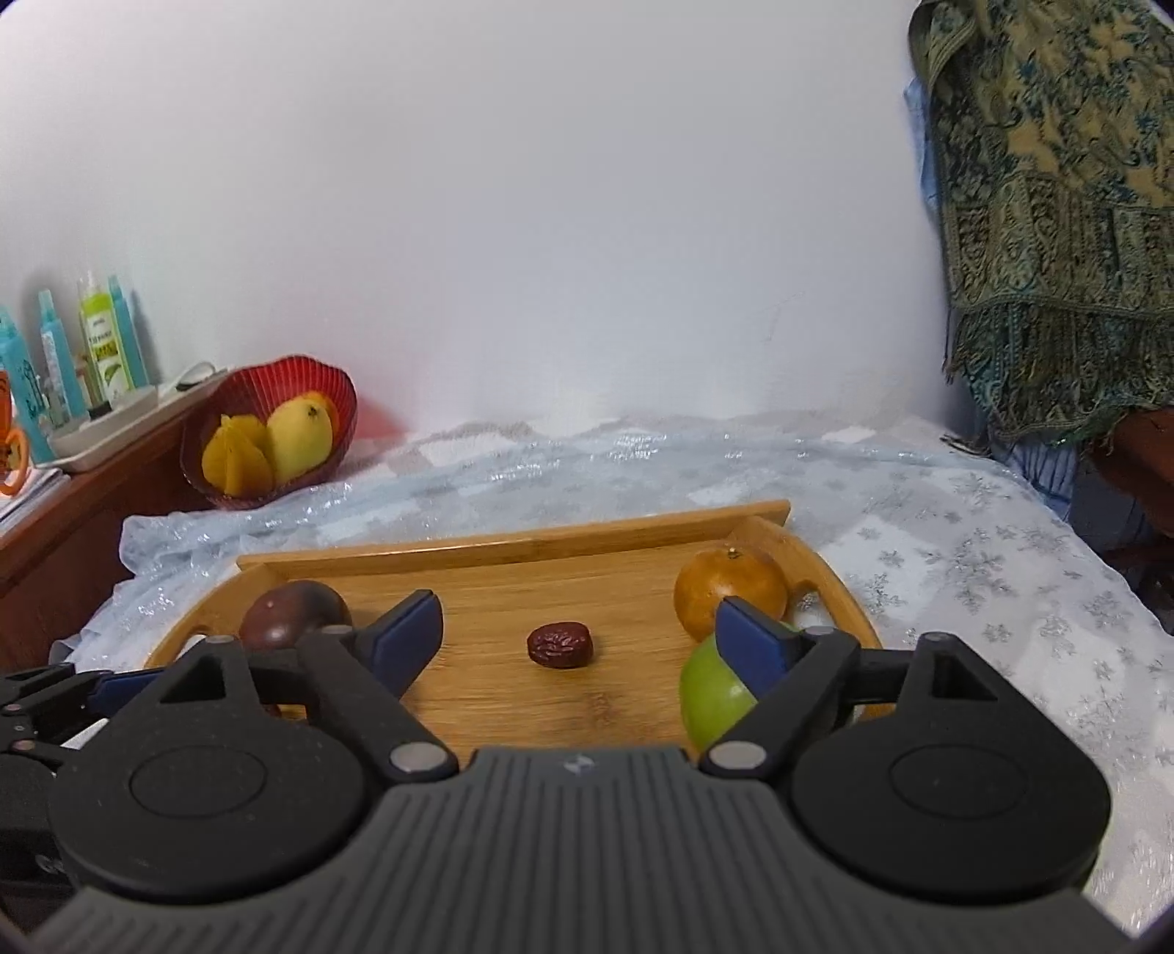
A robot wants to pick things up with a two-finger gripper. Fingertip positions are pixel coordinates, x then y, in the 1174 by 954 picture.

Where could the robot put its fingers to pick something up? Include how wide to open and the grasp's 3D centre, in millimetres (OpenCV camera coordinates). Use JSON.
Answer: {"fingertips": [[500, 667], [620, 645]], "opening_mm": 59, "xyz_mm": [-10, 91, 254]}

